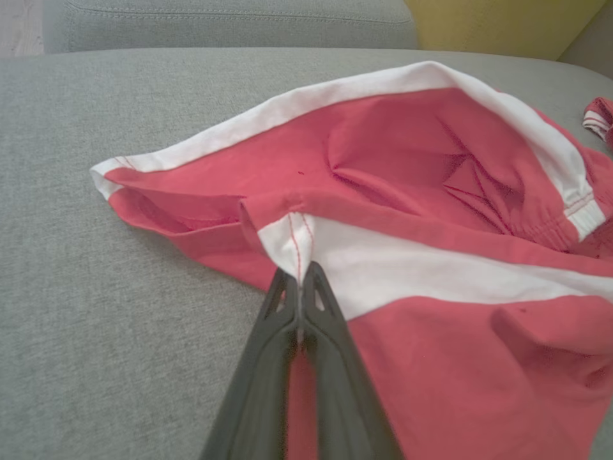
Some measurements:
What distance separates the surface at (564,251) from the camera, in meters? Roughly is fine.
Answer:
0.16 meters
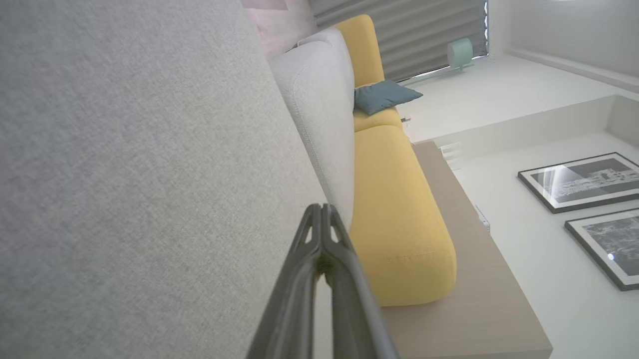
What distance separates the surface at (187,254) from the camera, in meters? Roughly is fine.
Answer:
0.16 meters
